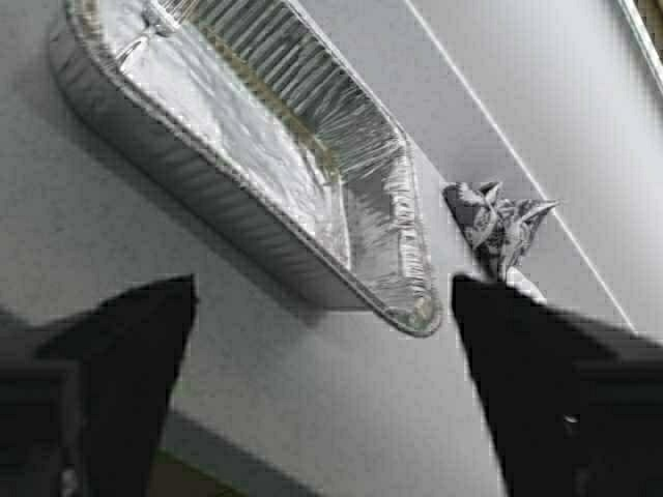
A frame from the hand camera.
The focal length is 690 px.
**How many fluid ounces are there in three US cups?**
24 US fluid ounces

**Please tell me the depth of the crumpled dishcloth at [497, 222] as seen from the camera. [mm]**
~862 mm

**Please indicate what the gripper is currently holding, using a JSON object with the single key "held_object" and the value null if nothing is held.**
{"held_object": null}

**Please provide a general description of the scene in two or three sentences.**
A rectangular foil tray with ridged sides rests on a flat surface. A crumpled, patterned item lies beyond it, near a pale upright panel. Two dark gripper fingers extend into the view from the lower left and lower right.

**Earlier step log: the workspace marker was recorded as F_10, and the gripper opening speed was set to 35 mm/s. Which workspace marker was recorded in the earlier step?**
Marker F_10

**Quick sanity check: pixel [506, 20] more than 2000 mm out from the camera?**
No

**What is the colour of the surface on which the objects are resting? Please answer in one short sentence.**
The surface is grey.

